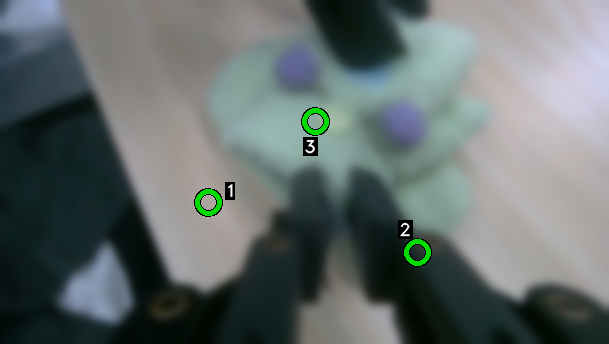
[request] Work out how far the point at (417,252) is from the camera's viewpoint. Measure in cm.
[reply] 6.4 centimeters
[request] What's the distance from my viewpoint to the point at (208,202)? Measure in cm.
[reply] 13.8 centimeters
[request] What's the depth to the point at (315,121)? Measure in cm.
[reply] 10.1 centimeters
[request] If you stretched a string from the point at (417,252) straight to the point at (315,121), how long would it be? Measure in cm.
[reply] 5.4 centimeters
